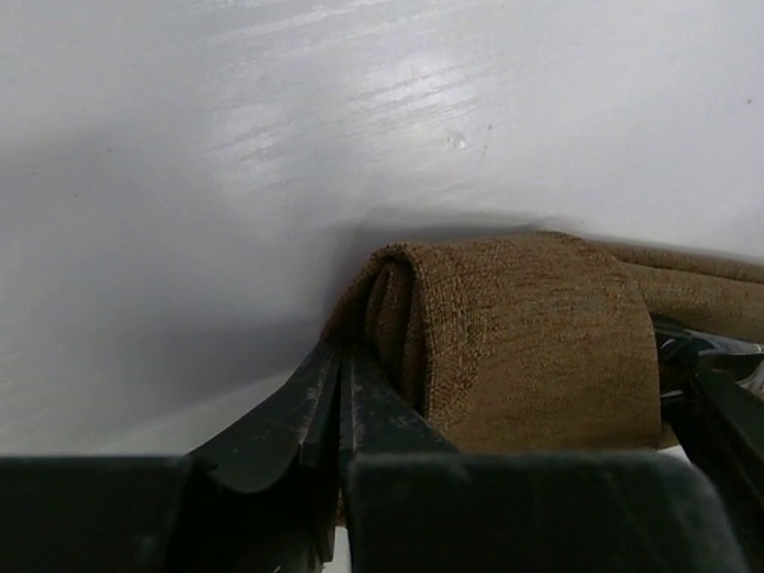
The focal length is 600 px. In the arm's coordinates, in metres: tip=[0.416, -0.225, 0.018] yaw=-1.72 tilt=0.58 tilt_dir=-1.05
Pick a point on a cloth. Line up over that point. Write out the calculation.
Cloth: pixel (516, 340)
Going straight down, the gripper lands at: (336, 341)
Error right in the image ≈ 0.038 m
Error up in the image ≈ 0.003 m
Image right, in the arm's axes = (cos(yaw), sin(yaw)) = (cos(-1.72), sin(-1.72)) = (-0.149, -0.989)
Image up, in the arm's axes = (-sin(yaw), cos(yaw)) = (0.989, -0.149)
Move = error right · image right + error up · image up = 0.038 · (-0.149, -0.989) + 0.003 · (0.989, -0.149) = (-0.003, -0.038) m
New position = tip + move = (0.416, -0.225) + (-0.003, -0.038) = (0.413, -0.263) m
Length of the move = √((-0.003)² + (-0.038)²) = 0.038 m
Already lined up (within 0.02 m)? 0.038 ≥ 0.02, so no
